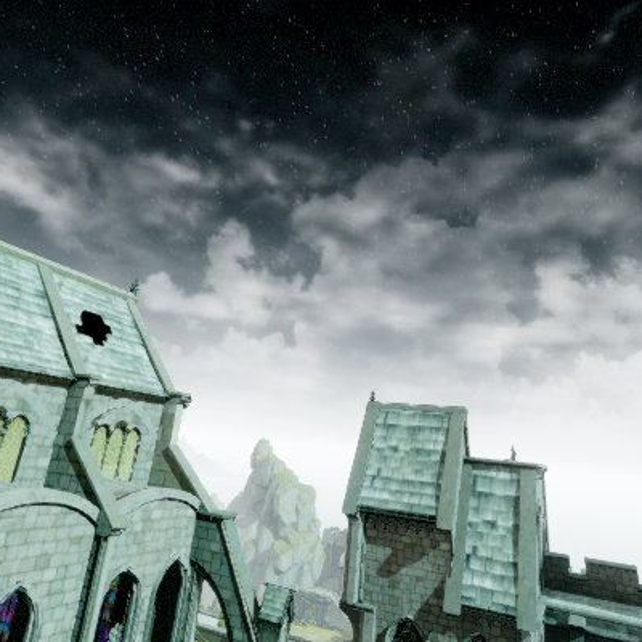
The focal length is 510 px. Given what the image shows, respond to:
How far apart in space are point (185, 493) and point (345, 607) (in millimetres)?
9662

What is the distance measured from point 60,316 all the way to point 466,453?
21.6 m

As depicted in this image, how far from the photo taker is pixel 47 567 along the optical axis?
18.2 meters

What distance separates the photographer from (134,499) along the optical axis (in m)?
21.4

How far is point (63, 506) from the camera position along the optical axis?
18684mm

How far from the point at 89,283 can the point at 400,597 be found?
2257cm

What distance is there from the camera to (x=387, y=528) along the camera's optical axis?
86.3ft

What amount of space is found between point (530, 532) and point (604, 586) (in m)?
6.98

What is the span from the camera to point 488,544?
24.9m

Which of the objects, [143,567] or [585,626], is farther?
[585,626]

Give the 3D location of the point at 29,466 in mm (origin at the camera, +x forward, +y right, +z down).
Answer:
(21170, -11468, 5625)

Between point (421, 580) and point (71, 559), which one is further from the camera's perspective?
point (421, 580)

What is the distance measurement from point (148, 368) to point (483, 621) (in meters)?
19.9

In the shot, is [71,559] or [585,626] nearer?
[71,559]

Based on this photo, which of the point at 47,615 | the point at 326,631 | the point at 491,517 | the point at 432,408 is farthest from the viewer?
the point at 326,631

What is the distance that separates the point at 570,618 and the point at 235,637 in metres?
14.8

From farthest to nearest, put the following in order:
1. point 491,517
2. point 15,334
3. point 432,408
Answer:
point 432,408 → point 491,517 → point 15,334

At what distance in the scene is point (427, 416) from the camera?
28.4 metres

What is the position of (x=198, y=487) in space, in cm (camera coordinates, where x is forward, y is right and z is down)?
(2547, -580, 777)

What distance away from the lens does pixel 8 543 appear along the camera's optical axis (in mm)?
17042

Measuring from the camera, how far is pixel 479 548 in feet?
81.7

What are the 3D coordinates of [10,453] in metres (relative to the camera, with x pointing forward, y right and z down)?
(30.23, -17.50, 7.33)

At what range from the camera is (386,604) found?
25.5 metres
